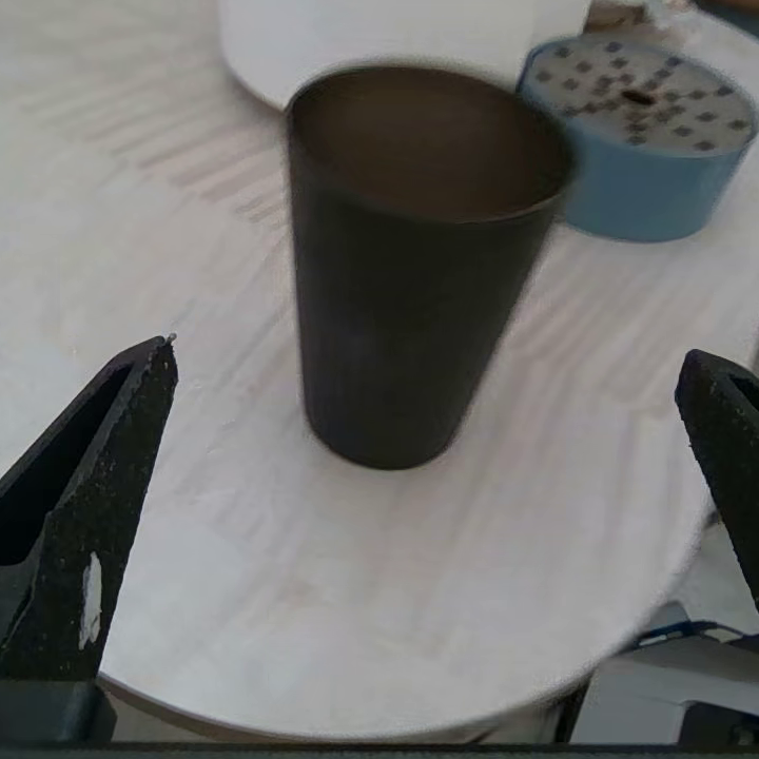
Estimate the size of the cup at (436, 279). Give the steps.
Real size ≈ 12.1 cm
Edge pixels: (426, 68), (445, 448)
Size in pixels = sqrt((445 - 426)^2 + (448 - 68)^2) = 380 px
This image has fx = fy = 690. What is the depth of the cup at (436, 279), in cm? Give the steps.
Depth = focal length * real size / size in pixels = 690 * 12.1 / 380 = 22.0 cm
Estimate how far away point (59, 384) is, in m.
0.25
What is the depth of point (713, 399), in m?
0.11
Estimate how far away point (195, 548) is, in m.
0.21
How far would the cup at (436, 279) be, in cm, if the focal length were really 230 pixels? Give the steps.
Depth = focal length * real size / size in pixels = 230 * 12.1 / 380 = 7.3 cm
